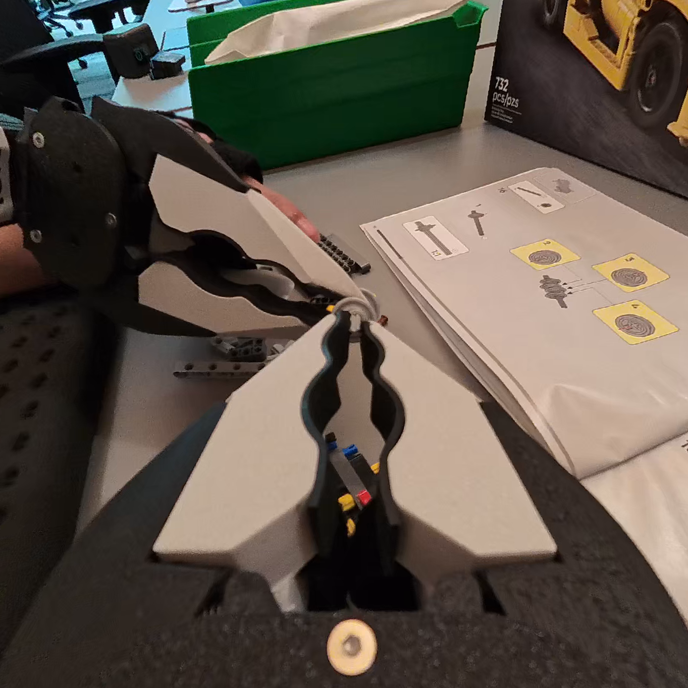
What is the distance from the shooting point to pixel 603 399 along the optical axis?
7.98 inches

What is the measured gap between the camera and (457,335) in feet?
0.826

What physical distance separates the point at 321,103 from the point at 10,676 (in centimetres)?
45.7

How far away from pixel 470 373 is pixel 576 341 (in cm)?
6.2

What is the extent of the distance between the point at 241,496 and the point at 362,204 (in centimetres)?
35.3

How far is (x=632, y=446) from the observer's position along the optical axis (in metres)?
0.188

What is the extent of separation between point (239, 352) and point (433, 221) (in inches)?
7.82

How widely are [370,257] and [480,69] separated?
424 millimetres

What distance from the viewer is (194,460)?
0.265 ft

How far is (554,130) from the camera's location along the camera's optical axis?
40.0 centimetres

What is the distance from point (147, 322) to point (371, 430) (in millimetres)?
127

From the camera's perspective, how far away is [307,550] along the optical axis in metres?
0.070

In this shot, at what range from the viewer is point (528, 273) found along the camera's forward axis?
0.931ft

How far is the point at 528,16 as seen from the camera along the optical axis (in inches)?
14.85

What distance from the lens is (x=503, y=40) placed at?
407 mm

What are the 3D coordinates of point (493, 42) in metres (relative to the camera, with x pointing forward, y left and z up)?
(0.634, -0.229, 0.454)

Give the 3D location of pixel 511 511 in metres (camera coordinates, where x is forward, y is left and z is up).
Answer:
(0.068, -0.029, -0.029)

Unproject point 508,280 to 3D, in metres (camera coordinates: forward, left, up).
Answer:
(0.281, -0.115, 0.043)
